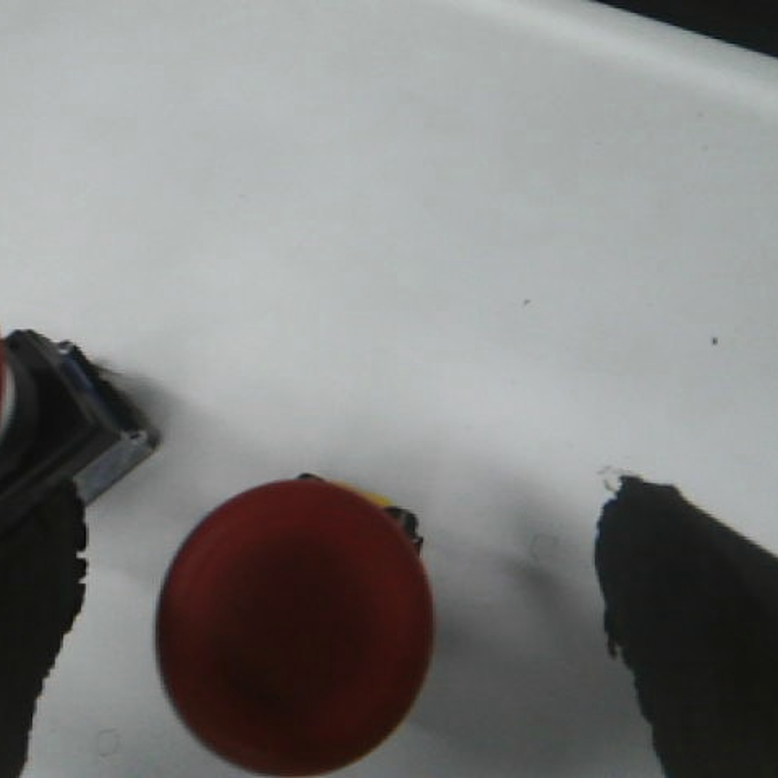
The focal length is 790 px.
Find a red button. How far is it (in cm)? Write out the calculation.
Location: (294, 624)
Endpoints: (156, 624), (433, 624)
Apparent span = 433 − 156 = 277 px
Physical span ≈ 3.9 cm
Distance from the camera = focal length × physical span / apparent span = 790 × 3.9 / 277 = 11.1 cm
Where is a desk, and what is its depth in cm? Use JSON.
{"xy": [394, 211], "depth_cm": 20.5}
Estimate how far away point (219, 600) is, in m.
0.111
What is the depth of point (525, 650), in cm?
17.7
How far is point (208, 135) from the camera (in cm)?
21.4
